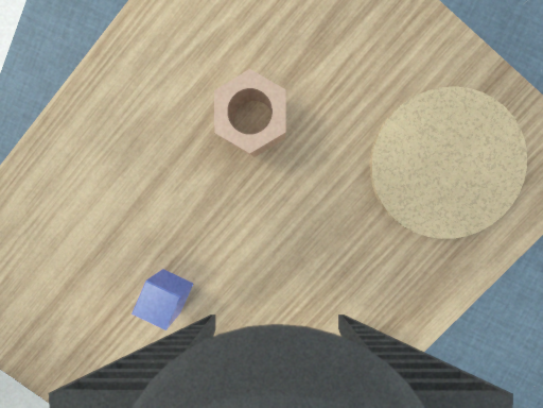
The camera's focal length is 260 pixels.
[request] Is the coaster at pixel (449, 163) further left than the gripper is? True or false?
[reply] false
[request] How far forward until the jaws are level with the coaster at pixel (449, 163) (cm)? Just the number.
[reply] 0.8
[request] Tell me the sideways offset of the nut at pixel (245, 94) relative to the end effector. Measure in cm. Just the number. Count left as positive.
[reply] +1.8
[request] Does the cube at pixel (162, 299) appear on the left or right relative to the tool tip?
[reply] left
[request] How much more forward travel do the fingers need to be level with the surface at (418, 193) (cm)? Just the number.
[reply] 0.9
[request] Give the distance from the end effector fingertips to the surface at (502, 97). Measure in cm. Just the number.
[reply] 18.6
